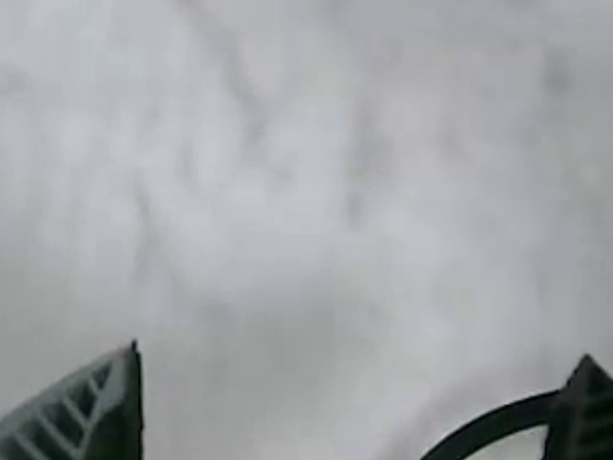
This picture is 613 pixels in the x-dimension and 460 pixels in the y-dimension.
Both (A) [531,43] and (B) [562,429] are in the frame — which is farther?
(A) [531,43]

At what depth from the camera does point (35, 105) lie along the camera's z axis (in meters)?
0.192

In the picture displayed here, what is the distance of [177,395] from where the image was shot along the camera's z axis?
177 mm

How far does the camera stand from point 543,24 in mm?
180

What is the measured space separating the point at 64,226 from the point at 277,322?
47mm

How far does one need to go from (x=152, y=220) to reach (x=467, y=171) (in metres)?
0.059

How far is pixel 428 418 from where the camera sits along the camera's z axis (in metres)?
0.170

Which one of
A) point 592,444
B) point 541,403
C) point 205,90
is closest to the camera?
point 592,444

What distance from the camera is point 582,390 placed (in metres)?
0.116

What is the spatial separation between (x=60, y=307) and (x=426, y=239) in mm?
71

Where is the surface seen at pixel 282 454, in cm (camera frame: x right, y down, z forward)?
(-0.4, 4.0, 17.2)

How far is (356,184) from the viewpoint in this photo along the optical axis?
0.179 m

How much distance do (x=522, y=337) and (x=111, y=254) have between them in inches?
3.02

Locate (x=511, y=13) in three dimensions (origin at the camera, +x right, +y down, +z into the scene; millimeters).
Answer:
(37, -40, 181)

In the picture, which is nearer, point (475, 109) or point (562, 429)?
point (562, 429)

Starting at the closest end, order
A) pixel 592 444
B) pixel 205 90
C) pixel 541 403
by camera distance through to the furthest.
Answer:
pixel 592 444
pixel 541 403
pixel 205 90

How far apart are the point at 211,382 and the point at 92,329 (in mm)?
26

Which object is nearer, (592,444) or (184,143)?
(592,444)

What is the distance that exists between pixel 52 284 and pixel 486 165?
0.085 meters

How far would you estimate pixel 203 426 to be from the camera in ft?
0.574

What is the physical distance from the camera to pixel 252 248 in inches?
7.08

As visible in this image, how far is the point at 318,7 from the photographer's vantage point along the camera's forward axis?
0.613ft

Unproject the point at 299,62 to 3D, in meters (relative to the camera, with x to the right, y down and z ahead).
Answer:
(-0.001, -0.032, 0.185)
